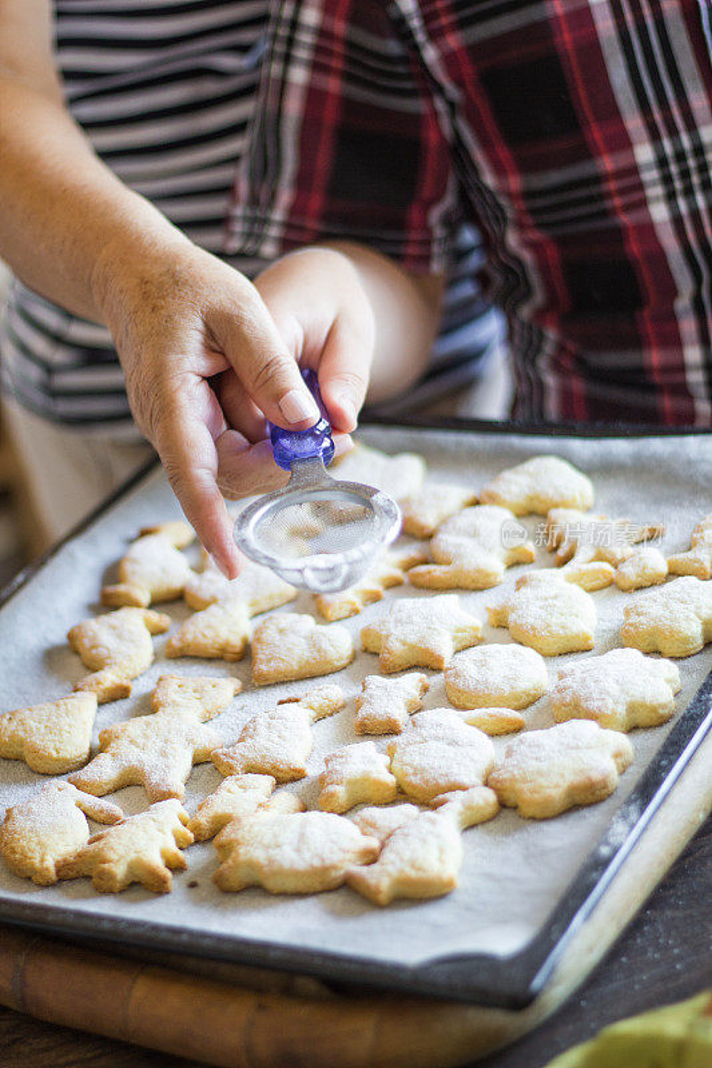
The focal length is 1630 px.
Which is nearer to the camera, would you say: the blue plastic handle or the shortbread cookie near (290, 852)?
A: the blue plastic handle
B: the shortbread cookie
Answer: B
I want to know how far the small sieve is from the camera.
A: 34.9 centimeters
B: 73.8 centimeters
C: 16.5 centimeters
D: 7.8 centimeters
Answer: B
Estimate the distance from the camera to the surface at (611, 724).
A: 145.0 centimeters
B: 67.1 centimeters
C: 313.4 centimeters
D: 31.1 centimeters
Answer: B
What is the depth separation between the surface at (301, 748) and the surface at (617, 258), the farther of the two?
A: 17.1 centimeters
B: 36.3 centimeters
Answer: A
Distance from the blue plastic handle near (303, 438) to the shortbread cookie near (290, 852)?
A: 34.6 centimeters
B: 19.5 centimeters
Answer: B
